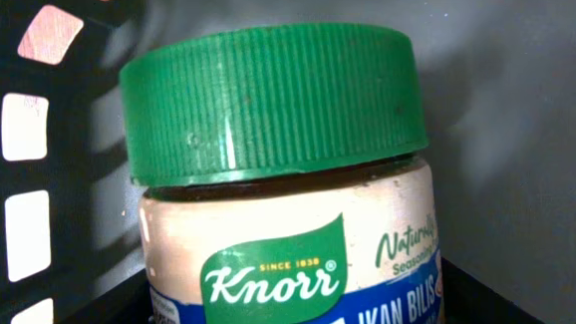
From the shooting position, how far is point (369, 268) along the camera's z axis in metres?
0.058

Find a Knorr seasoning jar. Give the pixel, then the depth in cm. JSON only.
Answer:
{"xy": [287, 250], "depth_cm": 5.6}

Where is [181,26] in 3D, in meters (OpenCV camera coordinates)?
(-0.035, -0.045, 0.109)

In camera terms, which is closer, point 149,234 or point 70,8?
point 149,234

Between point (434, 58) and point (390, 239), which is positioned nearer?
point (390, 239)

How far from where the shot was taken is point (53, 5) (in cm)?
8.9

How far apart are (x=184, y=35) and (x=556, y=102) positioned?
0.125 metres

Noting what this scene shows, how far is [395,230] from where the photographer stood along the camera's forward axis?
0.061 m

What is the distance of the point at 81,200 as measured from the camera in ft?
0.373

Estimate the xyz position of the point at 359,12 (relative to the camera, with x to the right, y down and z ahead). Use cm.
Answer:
(2.3, -4.8, 10.3)

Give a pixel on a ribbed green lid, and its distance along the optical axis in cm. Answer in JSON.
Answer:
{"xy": [272, 107], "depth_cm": 5.6}

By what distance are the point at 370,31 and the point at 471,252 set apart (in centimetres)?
8.7

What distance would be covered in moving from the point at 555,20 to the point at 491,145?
43 mm

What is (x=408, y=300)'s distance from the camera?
6.1cm

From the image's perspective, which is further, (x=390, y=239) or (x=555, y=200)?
(x=555, y=200)

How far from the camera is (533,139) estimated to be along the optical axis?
103 mm

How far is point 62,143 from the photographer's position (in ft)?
0.354

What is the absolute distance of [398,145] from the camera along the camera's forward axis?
0.063 meters

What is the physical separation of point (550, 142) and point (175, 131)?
11.5 cm
